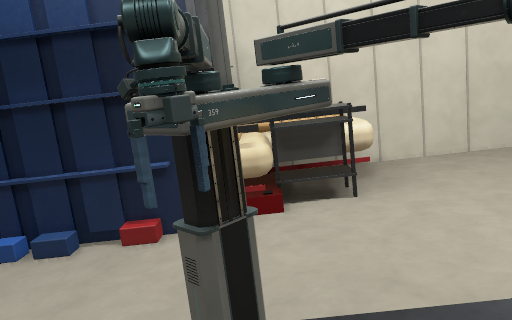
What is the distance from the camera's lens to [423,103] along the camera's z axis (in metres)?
5.967

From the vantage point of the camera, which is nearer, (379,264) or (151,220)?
(379,264)

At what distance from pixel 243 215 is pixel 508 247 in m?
2.425

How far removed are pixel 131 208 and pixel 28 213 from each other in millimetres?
1021

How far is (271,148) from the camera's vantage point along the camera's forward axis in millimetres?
4781

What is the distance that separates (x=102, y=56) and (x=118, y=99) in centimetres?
40.9

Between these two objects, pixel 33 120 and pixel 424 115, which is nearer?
pixel 33 120

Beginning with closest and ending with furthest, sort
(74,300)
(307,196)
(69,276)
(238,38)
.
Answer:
(74,300)
(69,276)
(307,196)
(238,38)

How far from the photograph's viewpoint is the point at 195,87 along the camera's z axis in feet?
3.303

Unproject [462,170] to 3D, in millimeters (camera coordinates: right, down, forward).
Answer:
(2609, 133, 5090)

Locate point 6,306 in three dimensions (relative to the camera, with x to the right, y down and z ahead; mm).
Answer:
(-1792, 1052, 2893)

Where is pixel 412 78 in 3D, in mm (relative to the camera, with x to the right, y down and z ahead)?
(2297, -1196, 5912)

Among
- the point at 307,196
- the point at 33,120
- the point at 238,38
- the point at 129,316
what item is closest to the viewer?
the point at 129,316

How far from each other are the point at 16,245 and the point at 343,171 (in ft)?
11.127

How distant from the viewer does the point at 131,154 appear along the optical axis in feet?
12.652

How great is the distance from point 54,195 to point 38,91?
0.993 metres

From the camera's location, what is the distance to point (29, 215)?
13.035ft

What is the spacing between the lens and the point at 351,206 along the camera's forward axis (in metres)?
4.202

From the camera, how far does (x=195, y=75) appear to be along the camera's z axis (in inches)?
39.49

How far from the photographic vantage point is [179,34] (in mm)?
552

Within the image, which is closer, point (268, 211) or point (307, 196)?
point (268, 211)

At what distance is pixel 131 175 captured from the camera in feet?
12.774

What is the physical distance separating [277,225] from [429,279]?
1.597m
